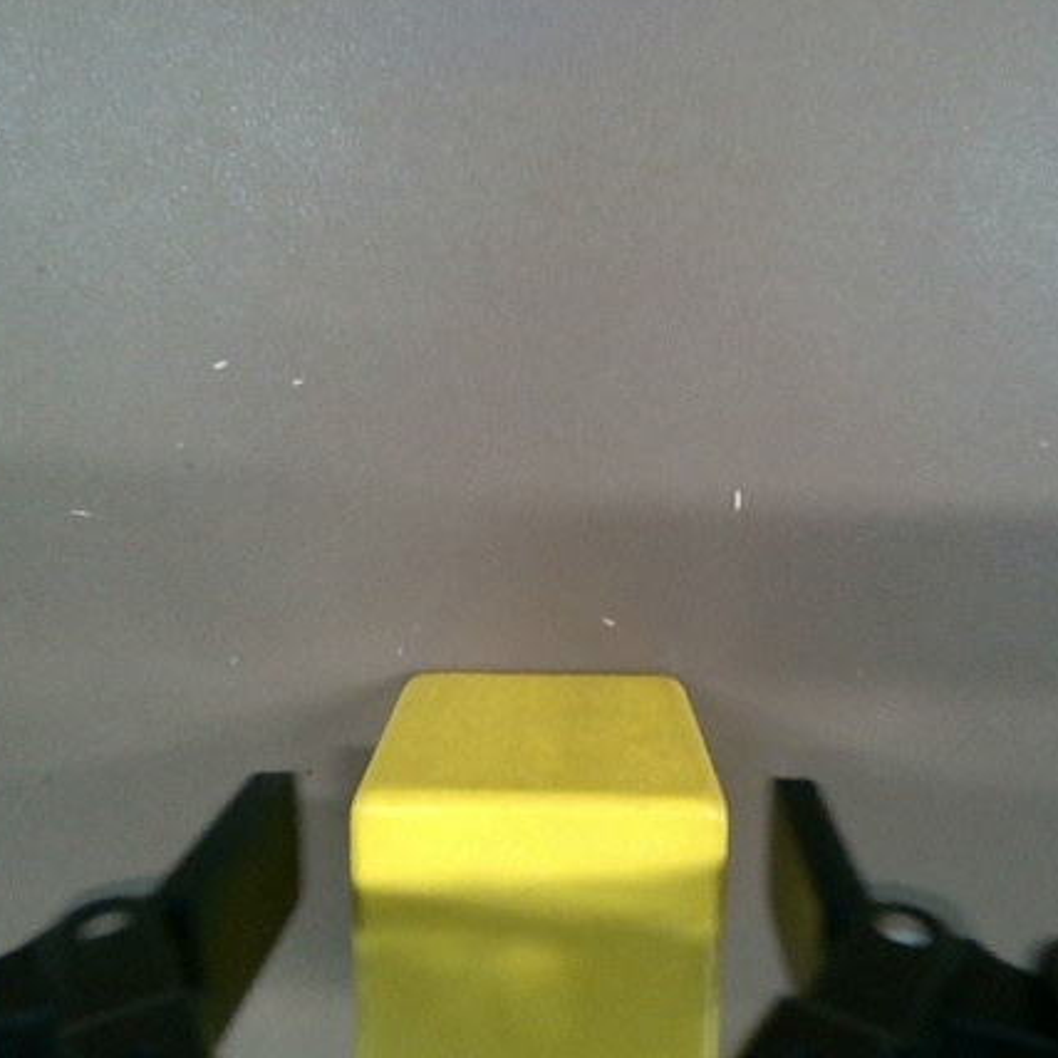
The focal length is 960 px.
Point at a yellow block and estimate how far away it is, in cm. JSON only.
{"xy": [536, 811], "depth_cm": 12.2}
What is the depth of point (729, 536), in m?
0.168
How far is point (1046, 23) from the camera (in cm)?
16.0
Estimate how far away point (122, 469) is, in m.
0.162
